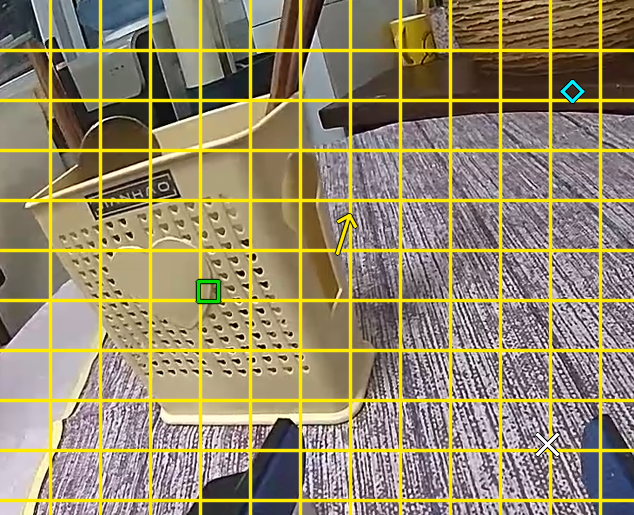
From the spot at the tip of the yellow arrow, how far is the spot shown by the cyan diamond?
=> 16.3 inches
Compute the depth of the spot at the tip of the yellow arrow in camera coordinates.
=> 18.7 inches
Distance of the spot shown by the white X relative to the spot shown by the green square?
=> 6.5 inches
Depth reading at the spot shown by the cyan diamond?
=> 25.8 inches
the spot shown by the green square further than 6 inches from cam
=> yes
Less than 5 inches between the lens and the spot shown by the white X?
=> no
